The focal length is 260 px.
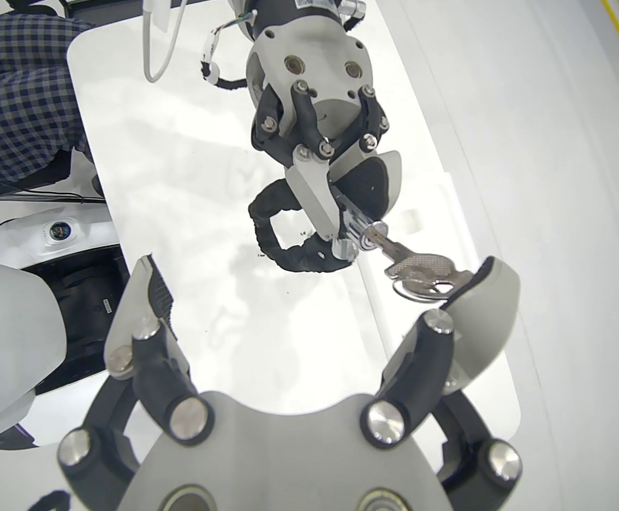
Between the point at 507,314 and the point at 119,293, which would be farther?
the point at 119,293

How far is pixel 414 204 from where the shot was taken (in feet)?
1.544

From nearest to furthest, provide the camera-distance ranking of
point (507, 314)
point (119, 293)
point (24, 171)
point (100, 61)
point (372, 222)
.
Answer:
1. point (507, 314)
2. point (372, 222)
3. point (100, 61)
4. point (24, 171)
5. point (119, 293)

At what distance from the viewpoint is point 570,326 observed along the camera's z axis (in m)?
1.328

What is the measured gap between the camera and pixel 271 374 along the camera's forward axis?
448 mm

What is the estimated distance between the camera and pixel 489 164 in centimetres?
124.2

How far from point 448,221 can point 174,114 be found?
1.729 ft

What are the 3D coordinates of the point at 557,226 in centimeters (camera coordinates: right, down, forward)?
(129.4, -14.6, 132.5)

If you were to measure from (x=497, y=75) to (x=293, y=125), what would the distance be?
1.738 m

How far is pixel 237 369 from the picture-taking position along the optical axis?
1.432 ft

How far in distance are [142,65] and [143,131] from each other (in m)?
0.122

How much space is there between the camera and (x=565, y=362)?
1.315 metres

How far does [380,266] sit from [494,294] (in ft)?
1.245

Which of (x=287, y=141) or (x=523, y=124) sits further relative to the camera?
(x=523, y=124)

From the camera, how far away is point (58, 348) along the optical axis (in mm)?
352

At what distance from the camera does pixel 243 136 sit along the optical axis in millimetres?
438

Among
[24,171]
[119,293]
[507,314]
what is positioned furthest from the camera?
[119,293]

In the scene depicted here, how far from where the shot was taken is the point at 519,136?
128.7 centimetres

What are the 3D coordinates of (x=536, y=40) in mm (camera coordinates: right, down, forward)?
(1326, -1241, 1340)

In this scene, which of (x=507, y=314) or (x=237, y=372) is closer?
(x=507, y=314)

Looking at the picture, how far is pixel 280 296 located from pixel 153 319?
0.370 metres

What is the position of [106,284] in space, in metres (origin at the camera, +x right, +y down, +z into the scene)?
(-0.571, 0.082, 0.692)

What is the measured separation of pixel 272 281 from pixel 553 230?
160.2 cm
